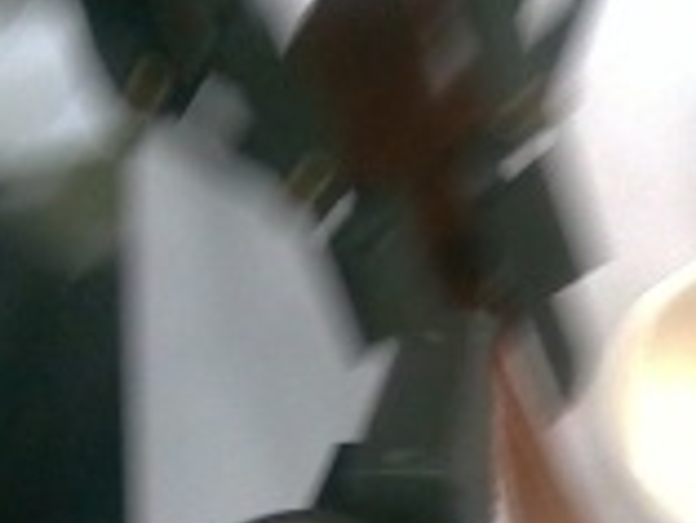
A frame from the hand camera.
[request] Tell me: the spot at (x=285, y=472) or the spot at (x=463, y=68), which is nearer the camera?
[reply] the spot at (x=463, y=68)
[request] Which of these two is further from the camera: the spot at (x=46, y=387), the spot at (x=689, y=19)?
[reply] the spot at (x=46, y=387)
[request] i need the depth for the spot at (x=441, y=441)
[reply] around 7.7 cm
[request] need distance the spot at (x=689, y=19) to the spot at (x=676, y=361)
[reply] around 16.0 cm
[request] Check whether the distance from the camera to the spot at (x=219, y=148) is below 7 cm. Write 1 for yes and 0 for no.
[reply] 0
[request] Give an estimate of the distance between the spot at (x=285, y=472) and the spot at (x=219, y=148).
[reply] around 12.7 cm
